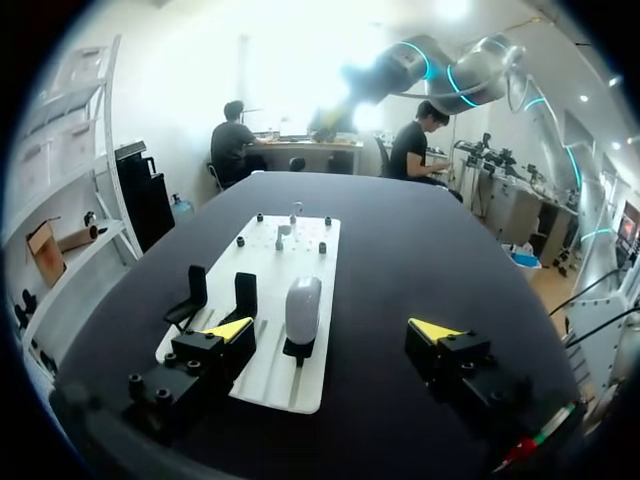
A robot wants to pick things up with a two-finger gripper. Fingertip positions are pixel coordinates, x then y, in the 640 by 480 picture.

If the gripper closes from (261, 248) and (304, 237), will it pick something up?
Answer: Yes

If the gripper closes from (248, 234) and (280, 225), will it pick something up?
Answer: No

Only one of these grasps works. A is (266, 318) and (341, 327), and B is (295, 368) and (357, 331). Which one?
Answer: A

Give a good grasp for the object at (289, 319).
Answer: [[275, 319], [331, 328]]

